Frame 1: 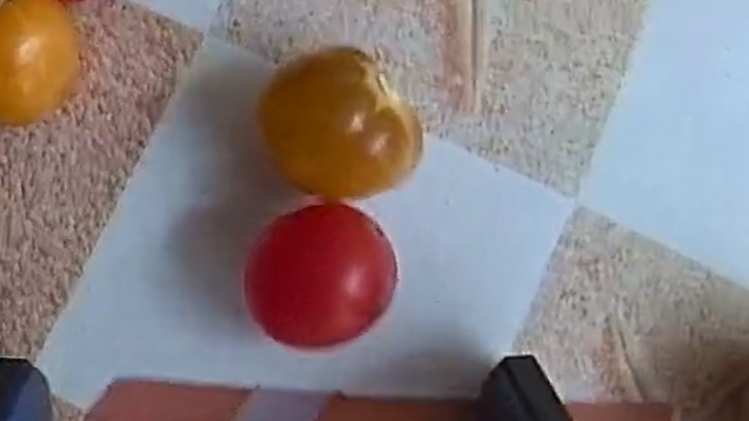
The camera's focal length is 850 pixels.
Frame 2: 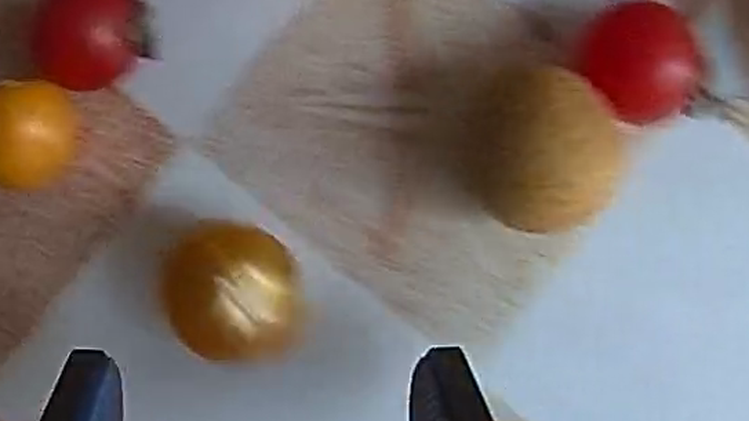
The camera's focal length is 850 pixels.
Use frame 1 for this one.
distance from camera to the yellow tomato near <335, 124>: 0.115 meters
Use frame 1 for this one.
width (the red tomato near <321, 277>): 0.022 meters
